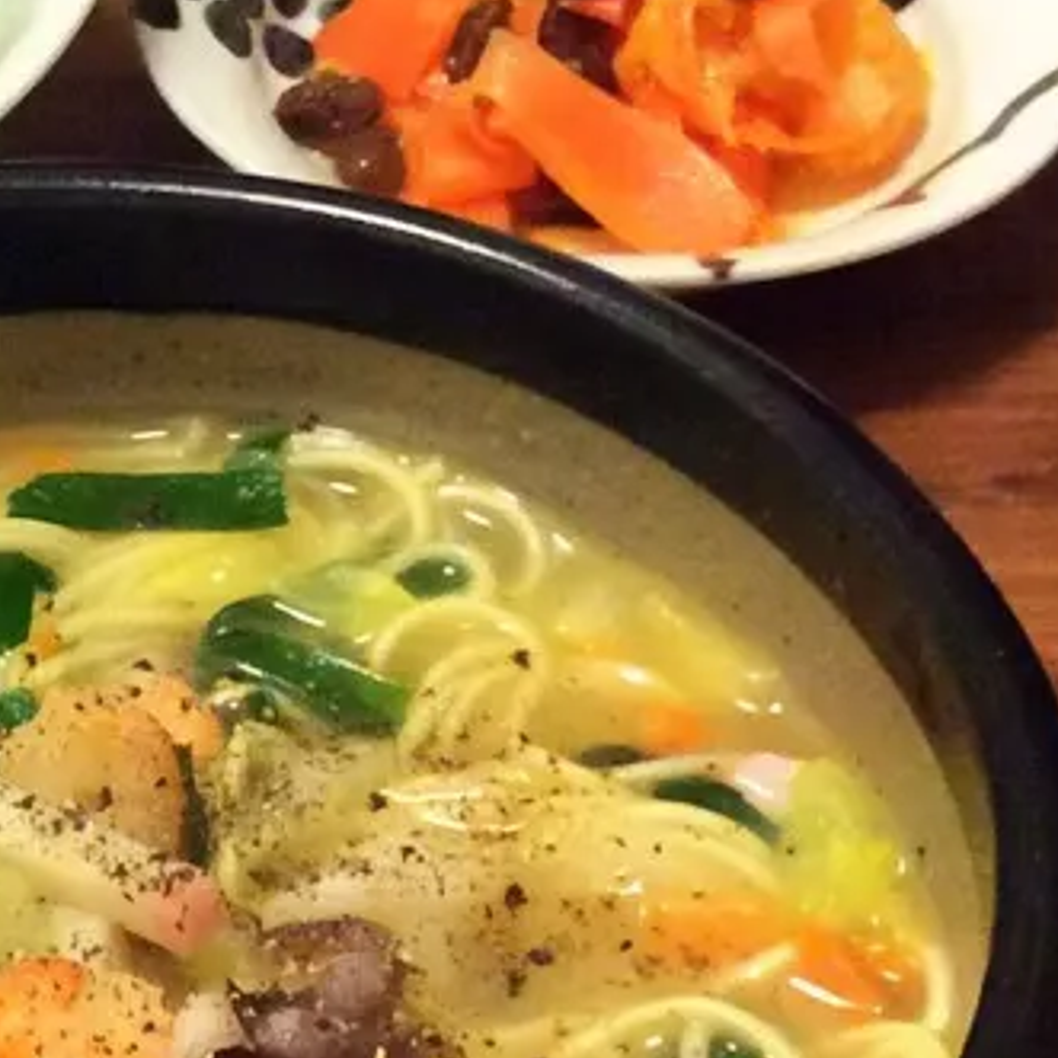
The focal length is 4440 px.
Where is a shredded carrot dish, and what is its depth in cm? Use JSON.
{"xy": [612, 62], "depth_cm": 56.0}
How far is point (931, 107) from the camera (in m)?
0.559
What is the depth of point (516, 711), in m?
0.452
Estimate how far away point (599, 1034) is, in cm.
42.7
